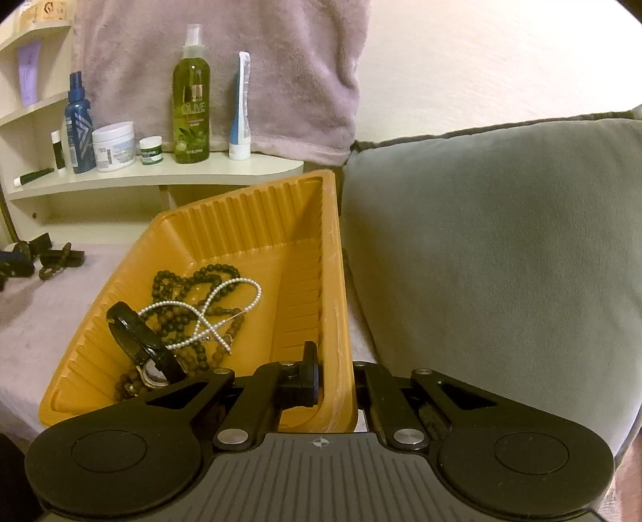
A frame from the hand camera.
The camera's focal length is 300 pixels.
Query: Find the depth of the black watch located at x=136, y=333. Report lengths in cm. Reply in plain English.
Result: 15.6 cm, roughly.
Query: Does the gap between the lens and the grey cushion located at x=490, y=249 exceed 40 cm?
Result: No
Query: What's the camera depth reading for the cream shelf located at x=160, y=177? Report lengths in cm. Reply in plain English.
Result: Maybe 31.2 cm.
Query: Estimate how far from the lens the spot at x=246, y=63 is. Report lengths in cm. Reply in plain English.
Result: It's roughly 28.6 cm from the lens.
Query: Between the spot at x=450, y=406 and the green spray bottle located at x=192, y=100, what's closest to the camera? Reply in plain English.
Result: Pretty sure it's the spot at x=450, y=406.
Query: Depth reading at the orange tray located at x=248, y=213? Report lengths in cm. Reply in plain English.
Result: Estimated at 31.6 cm.
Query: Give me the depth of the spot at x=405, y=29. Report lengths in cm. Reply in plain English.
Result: It's 30.9 cm away.
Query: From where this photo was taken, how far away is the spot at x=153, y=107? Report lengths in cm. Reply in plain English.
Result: It's about 32.0 cm away.
